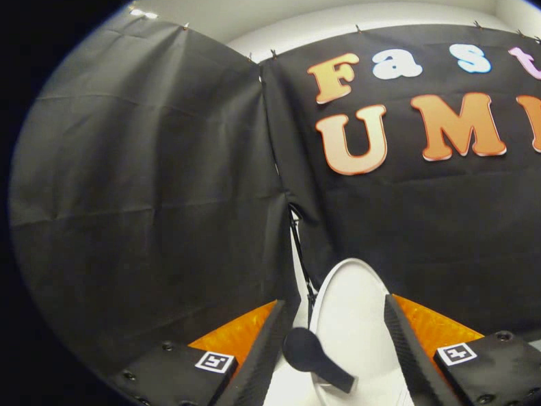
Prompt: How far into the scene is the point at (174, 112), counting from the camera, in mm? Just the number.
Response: 756

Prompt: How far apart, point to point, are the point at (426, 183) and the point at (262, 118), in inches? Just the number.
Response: 37.3

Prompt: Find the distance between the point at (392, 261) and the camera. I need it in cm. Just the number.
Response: 90.6

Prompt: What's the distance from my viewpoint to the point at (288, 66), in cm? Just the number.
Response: 115.9

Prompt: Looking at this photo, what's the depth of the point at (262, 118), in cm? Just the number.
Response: 121.0

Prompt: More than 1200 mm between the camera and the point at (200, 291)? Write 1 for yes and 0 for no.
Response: 0

